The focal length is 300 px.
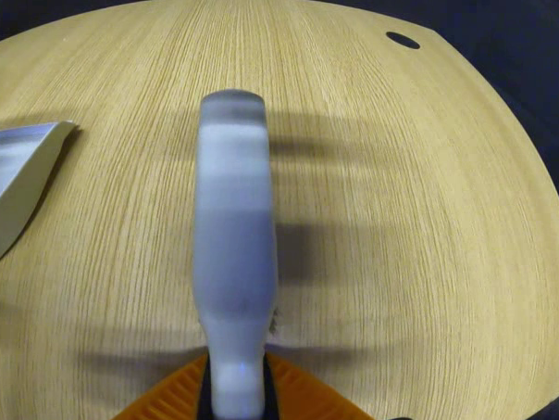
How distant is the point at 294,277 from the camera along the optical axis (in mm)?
164

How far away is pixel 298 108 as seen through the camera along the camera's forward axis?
23.3cm

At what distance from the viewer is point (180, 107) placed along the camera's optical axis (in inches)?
8.56

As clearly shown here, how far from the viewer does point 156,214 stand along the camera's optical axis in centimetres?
17.0

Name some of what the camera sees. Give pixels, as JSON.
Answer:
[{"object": "broom", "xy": [234, 255]}]

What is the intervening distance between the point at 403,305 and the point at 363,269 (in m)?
0.039

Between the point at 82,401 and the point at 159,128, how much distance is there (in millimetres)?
220

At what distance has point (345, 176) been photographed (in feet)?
0.671

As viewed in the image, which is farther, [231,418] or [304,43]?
[304,43]

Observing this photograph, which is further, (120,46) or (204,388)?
(120,46)

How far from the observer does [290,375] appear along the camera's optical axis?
0.107 metres

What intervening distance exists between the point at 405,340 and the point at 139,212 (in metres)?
0.190

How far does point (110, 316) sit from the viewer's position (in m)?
0.135

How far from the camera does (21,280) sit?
0.131 metres

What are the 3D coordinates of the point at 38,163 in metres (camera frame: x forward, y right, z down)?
(0.149, -0.159, -0.041)

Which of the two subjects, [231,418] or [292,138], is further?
[292,138]

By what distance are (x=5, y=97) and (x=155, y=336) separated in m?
0.347

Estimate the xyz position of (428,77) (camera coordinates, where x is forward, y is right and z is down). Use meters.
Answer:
(0.311, 0.200, -0.194)
